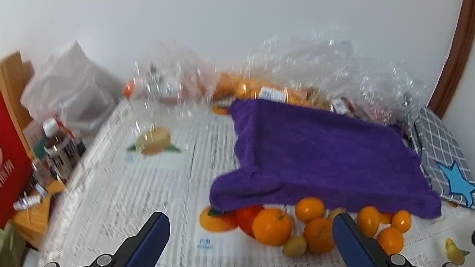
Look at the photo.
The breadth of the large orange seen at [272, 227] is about 0.040 metres.
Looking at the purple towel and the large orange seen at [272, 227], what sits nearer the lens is the large orange.
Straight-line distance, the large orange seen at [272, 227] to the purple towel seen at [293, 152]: 0.163 metres.
